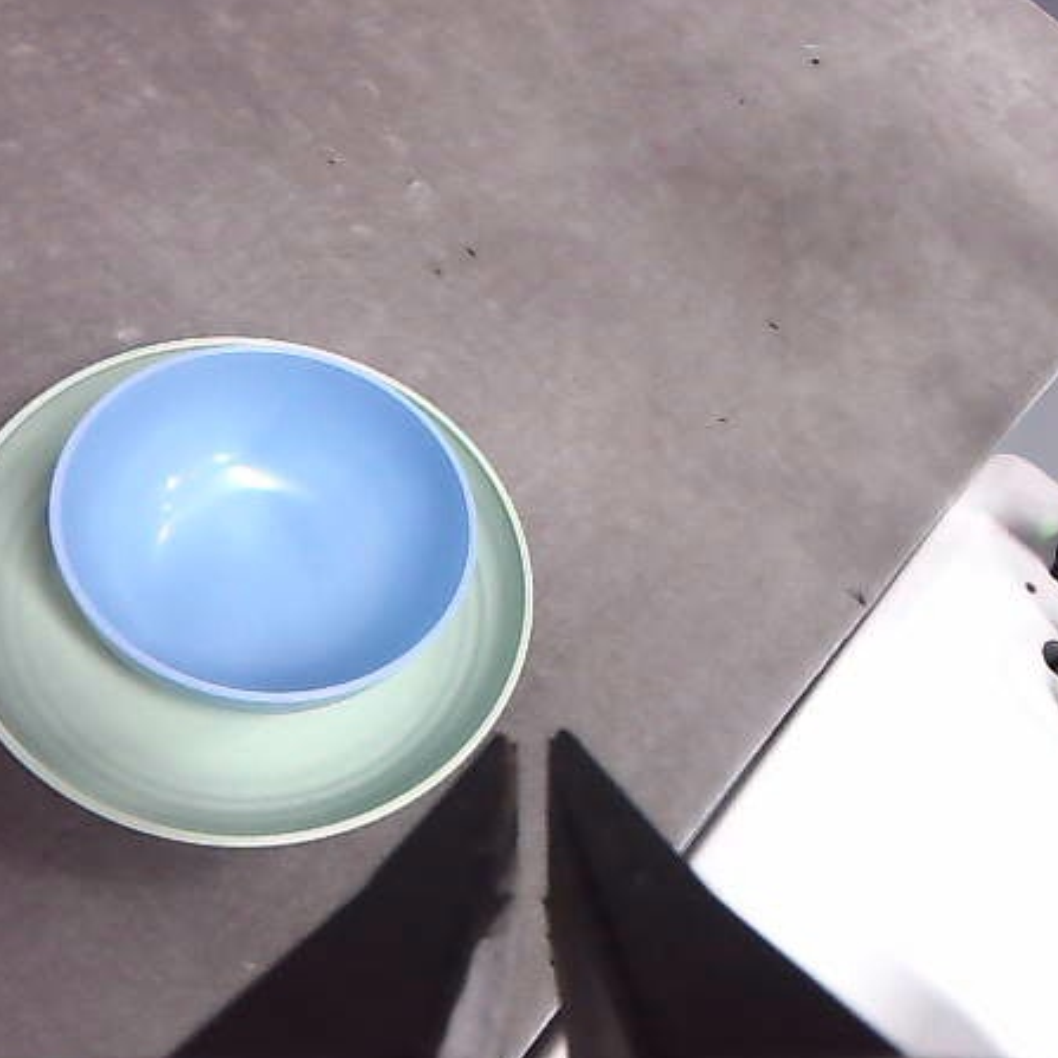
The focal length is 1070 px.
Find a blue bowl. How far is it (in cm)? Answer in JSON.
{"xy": [261, 512], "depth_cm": 41.7}
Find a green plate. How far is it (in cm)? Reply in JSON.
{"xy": [166, 760], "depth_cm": 35.1}
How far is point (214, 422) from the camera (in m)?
0.41
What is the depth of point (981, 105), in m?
0.77
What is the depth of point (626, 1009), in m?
0.07
